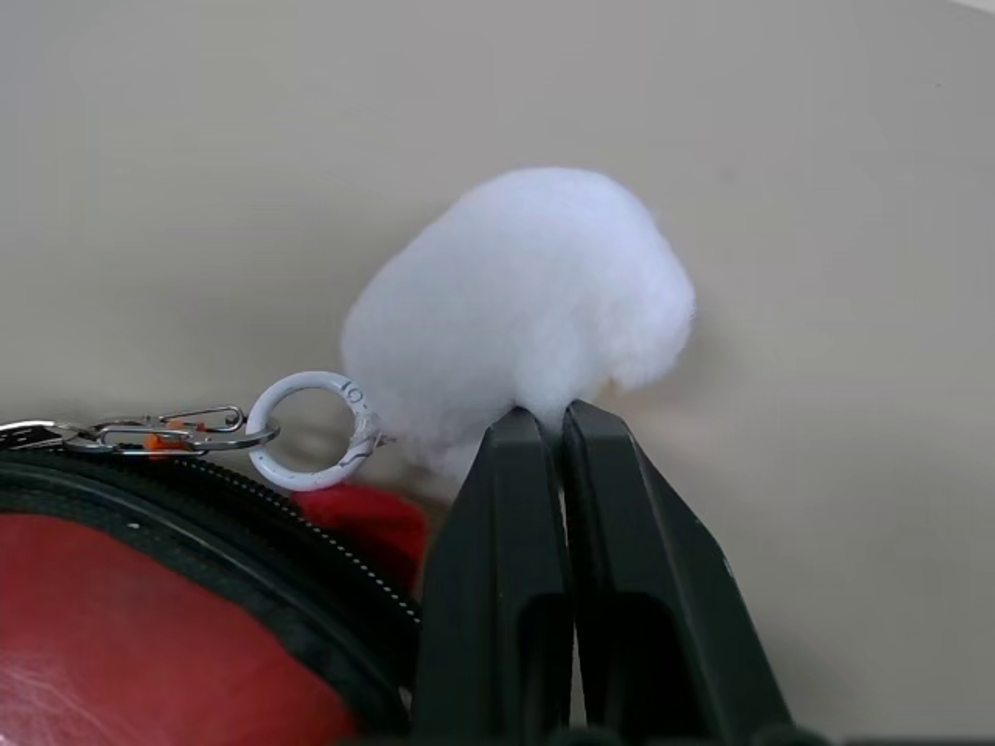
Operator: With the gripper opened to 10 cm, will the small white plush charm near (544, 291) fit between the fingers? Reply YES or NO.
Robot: YES.
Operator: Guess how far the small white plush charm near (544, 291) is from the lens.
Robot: 94 mm.
